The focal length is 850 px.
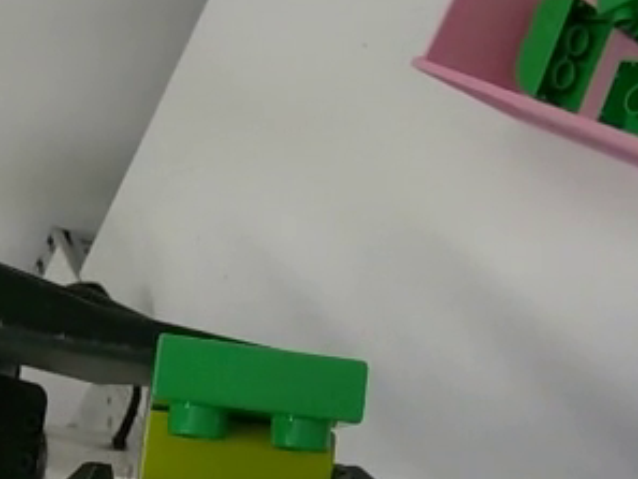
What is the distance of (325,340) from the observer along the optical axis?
0.52 meters

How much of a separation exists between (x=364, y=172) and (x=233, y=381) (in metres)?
0.42

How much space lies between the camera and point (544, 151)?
1.438ft

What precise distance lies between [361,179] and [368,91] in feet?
0.20

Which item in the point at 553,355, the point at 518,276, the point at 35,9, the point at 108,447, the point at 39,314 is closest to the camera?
the point at 39,314

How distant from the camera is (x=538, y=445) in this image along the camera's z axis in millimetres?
390

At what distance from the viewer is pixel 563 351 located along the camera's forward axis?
0.39m

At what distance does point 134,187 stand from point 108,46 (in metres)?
0.15

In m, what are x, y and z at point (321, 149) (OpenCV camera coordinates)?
(0.000, -0.058, 0.579)

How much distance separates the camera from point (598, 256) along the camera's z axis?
0.40 meters

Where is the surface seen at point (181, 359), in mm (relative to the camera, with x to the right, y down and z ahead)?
(-21, 18, 124)

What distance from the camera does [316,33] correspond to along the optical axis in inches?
24.46

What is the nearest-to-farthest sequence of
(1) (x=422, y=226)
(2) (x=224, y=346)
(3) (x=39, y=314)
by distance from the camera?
(2) (x=224, y=346) < (3) (x=39, y=314) < (1) (x=422, y=226)

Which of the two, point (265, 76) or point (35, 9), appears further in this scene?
point (35, 9)

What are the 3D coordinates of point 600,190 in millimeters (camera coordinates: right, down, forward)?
(128, -21, 407)

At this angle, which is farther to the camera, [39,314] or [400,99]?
[400,99]

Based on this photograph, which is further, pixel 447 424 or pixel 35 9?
pixel 35 9

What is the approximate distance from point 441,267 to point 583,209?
0.09 meters

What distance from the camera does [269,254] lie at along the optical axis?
1.947 feet

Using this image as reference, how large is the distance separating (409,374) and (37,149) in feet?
1.81

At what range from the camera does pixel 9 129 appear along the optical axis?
33.15 inches

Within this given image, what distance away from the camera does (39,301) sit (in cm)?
15.8

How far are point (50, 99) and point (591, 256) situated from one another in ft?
2.00
